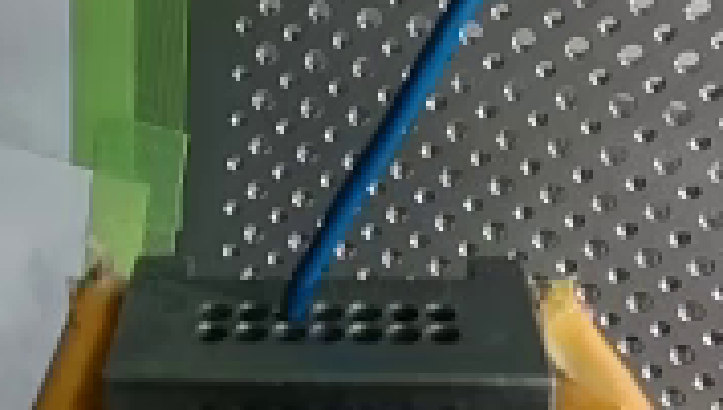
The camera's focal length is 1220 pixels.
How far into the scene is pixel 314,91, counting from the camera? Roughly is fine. 19 inches
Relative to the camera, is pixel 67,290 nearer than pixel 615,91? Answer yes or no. no
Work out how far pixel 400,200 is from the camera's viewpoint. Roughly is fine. 20 inches
